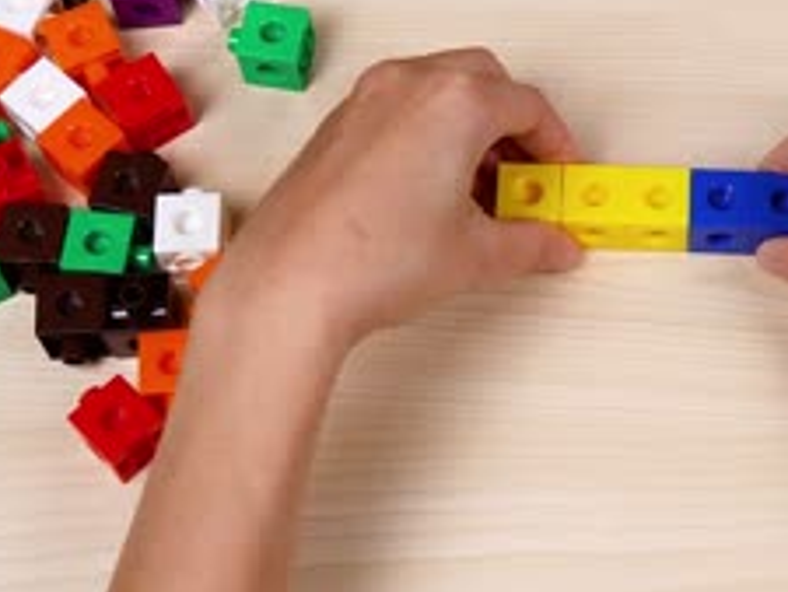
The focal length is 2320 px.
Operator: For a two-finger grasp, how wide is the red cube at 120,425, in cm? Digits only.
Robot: 2.3
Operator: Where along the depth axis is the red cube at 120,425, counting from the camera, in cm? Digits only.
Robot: 66.7
